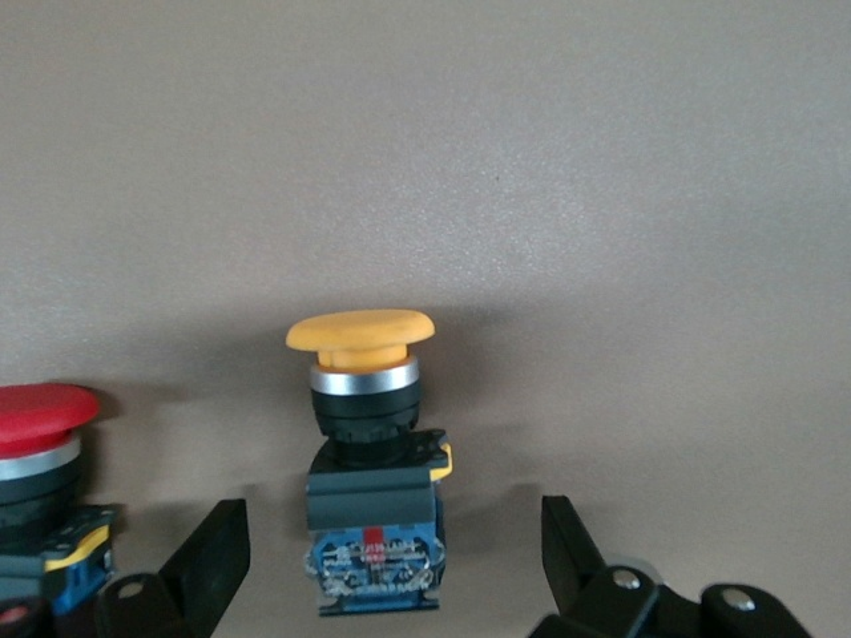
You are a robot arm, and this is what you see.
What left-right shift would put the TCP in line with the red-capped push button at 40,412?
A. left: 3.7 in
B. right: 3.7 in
A

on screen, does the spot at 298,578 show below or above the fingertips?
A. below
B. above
A

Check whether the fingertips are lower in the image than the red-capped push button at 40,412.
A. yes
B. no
A

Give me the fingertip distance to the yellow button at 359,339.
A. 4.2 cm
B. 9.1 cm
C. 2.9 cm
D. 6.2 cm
D

